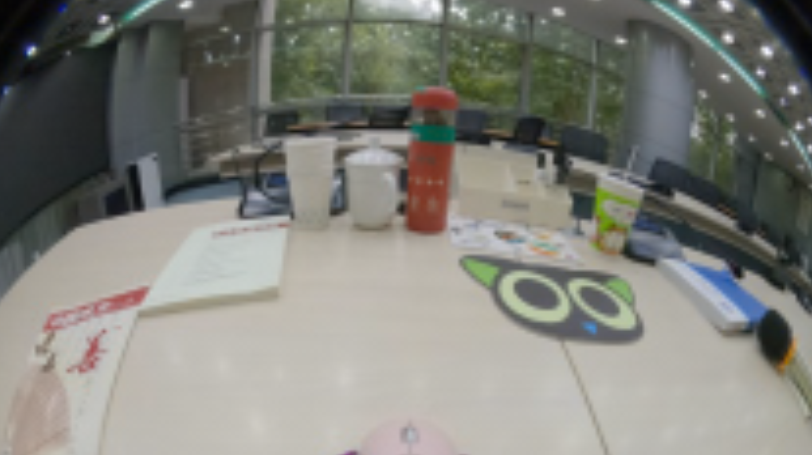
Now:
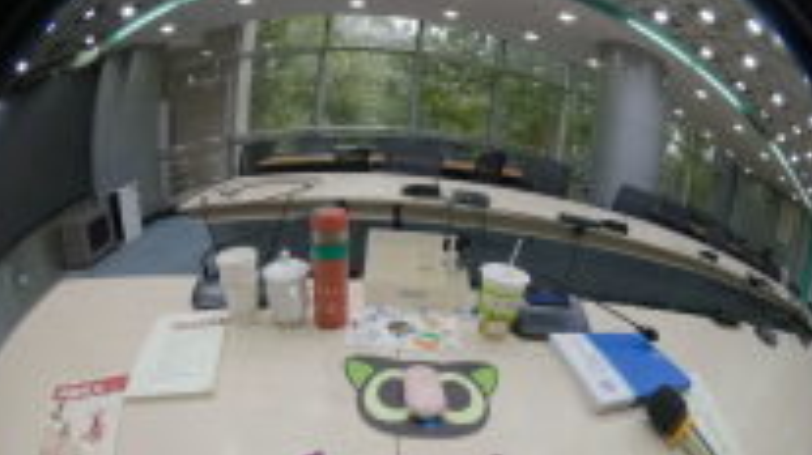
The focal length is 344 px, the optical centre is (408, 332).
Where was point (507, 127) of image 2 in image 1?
[533, 104]
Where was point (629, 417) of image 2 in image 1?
[745, 341]
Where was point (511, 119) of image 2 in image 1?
[536, 96]
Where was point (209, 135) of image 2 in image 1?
[231, 107]
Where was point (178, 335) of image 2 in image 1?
[222, 240]
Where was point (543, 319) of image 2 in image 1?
[646, 245]
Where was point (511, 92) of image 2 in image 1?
[535, 70]
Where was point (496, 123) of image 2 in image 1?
[526, 95]
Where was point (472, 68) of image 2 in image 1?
[496, 44]
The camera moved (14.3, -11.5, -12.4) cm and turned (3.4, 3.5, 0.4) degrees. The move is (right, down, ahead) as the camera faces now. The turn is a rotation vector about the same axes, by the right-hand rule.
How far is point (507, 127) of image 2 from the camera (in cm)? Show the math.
In image 1: (533, 104)
Lens distortion: too large to triangulate
Depth ≈ 460.0 cm
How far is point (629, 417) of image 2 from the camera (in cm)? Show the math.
In image 1: (745, 341)
Lens distortion: too large to triangulate
Depth ≈ 49.6 cm
